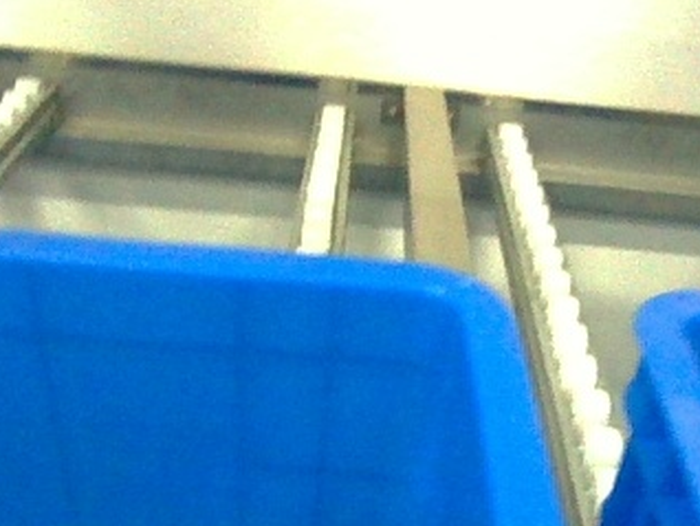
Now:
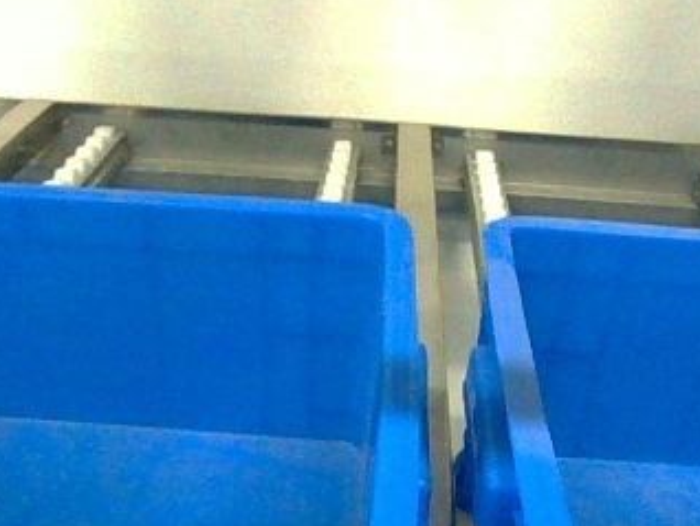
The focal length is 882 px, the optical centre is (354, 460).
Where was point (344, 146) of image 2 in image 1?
[336, 113]
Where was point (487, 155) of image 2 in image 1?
[514, 129]
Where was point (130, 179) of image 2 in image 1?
[63, 149]
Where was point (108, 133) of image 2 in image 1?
[35, 87]
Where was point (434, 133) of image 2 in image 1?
[449, 100]
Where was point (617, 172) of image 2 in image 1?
[671, 155]
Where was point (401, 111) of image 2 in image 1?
[407, 69]
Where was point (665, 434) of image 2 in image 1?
out of view
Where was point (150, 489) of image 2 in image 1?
out of view
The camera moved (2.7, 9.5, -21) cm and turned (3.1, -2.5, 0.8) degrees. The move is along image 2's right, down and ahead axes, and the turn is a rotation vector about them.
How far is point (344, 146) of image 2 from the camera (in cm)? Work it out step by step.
Same point in image 1: (336, 113)
Lens distortion: small
Corrected for the turn = (336, 113) rotated by (-3.1, 2.5, -0.8) degrees = (370, 167)
Parallax in x = 370 − 344 = 26 px
Pixels from centre = 370 − 354 = 16 px
Depth = (focal length × move right − pixels from centre × move ahead) / parallax = (882 × 2.7 − 16 × (-21)) / 26 = (2381.4 − (-336)) / 26 = 2717.4 / 26 = 104.5 cm
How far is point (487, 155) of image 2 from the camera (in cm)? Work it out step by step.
Same point in image 1: (514, 129)
Lens distortion: small
Corrected for the turn = (514, 129) rotated by (-3.1, 2.5, -0.8) degrees = (546, 177)
Parallax in x = 546 − 487 = 59 px
Pixels from centre = 546 − 354 = 192 px
Depth = (focal length × move right − pixels from centre × move ahead) / parallax = (882 × 2.7 − 192 × (-21)) / 59 = (2381.4 − (-4032)) / 59 = 6413.4 / 59 = 108.7 cm
